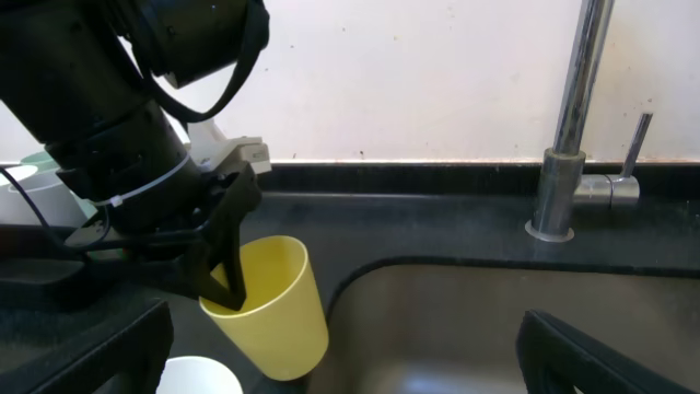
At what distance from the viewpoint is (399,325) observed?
308mm

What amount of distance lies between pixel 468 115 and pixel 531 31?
0.116 meters

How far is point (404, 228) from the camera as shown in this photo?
42.8 cm

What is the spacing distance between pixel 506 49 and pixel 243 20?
0.356 metres

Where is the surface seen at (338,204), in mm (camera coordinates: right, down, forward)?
(-13, 5, 496)

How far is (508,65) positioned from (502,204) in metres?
0.172

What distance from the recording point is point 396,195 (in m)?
0.504

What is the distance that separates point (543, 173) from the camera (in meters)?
0.369

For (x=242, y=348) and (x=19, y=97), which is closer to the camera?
(x=19, y=97)

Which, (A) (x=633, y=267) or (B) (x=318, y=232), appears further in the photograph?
(B) (x=318, y=232)

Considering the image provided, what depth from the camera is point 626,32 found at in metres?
0.400

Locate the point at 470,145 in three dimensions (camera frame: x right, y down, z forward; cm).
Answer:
(16.6, -7.5, 48.5)

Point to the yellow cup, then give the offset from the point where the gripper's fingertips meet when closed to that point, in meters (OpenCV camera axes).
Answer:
(273, 312), offset (-0.044, 0.036, 0.112)

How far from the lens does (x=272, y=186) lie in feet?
1.773

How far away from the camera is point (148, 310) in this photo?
86 mm

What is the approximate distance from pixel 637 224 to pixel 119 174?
48.9 cm

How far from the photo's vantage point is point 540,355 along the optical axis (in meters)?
0.085

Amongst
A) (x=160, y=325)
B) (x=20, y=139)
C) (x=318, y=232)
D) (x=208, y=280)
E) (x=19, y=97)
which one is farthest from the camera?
(x=20, y=139)
